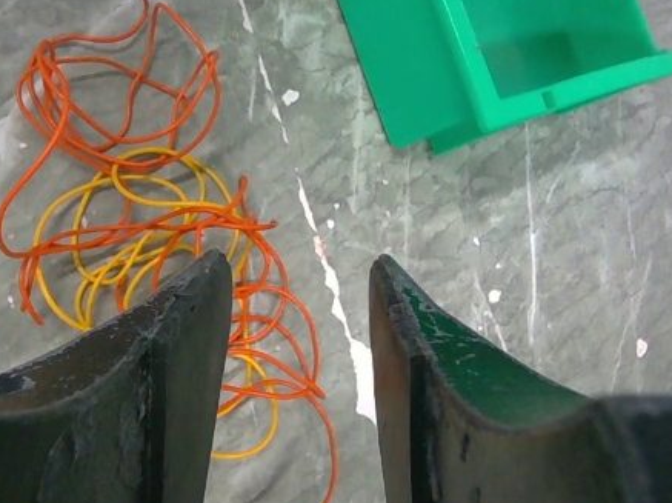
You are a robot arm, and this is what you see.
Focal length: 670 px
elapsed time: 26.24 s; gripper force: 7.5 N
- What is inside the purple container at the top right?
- It's green, and looks empty.
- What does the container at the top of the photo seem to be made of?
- It seems to be made of plastic.
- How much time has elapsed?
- 26.24 s
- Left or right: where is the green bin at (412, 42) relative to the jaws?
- Right.
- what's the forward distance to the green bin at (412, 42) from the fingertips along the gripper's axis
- About 14.2 centimetres.
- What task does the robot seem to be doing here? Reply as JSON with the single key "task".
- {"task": "picking up tangled cords, perhaps to put them in the container"}
